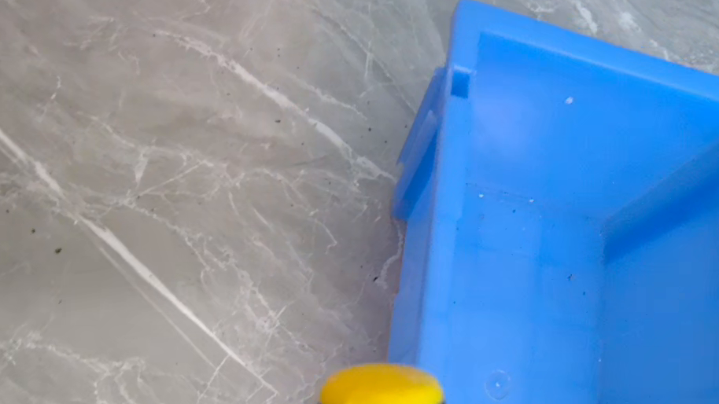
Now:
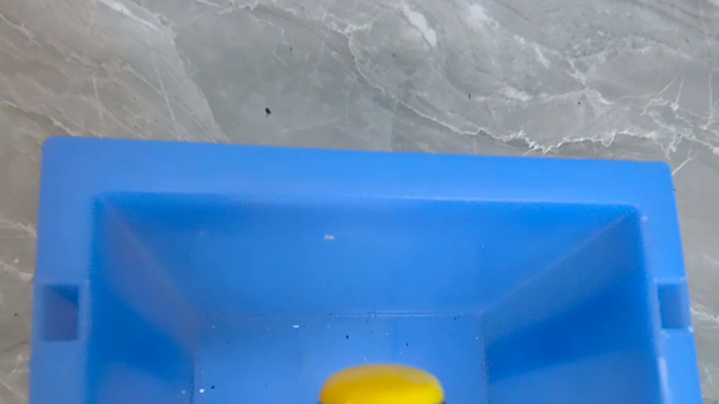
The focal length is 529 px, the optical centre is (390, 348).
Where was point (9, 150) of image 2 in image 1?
[311, 38]
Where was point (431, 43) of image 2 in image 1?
[592, 31]
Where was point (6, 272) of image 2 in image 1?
[300, 115]
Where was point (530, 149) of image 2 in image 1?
hidden
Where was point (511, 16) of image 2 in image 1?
[649, 26]
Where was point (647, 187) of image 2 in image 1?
out of view
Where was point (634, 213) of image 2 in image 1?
out of view
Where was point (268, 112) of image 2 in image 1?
hidden
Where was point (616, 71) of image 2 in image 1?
hidden
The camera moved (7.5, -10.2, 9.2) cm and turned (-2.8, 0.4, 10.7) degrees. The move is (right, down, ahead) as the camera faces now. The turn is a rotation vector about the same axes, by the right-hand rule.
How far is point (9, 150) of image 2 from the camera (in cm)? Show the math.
In image 1: (311, 38)
Lens distortion: small, but non-square pixels can throw off triangulation
Depth ≈ 21.9 cm
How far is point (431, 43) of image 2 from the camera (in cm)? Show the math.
In image 1: (592, 31)
Lens distortion: small, but non-square pixels can throw off triangulation
Depth ≈ 26.2 cm
